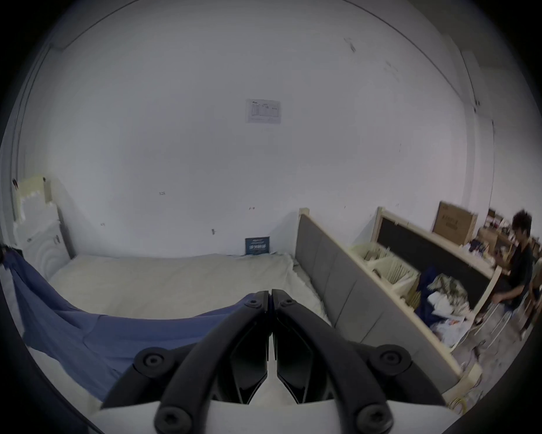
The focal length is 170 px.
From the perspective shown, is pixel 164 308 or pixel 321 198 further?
pixel 321 198

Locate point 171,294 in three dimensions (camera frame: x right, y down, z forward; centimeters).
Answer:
(-52.0, 40.1, 70.8)

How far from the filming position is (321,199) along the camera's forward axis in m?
1.179

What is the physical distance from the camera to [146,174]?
2.898ft

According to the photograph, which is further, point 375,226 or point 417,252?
point 375,226

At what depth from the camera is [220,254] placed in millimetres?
1144

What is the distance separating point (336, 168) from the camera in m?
1.121

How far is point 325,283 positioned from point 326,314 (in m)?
0.141

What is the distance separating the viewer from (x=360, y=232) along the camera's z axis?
4.449 feet

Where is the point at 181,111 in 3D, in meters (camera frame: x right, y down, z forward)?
(-0.564, -0.662, 0.809)

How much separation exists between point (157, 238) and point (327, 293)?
1154 mm

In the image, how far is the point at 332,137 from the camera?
3.422ft

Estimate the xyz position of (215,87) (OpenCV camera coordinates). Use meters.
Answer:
(-0.352, -0.812, 0.800)

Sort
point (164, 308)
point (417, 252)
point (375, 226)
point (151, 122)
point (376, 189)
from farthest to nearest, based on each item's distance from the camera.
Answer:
point (375, 226), point (376, 189), point (417, 252), point (151, 122), point (164, 308)

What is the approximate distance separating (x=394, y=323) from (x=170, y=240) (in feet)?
4.238

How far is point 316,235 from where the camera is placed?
835 millimetres

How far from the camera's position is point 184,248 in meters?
1.090

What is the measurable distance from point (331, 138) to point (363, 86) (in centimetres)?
60.8

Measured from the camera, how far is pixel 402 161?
1.222 metres

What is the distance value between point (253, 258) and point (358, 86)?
1563 mm

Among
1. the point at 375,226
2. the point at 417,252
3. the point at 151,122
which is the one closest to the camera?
the point at 151,122

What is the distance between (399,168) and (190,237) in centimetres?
190.0

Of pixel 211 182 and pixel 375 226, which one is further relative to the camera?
pixel 375 226
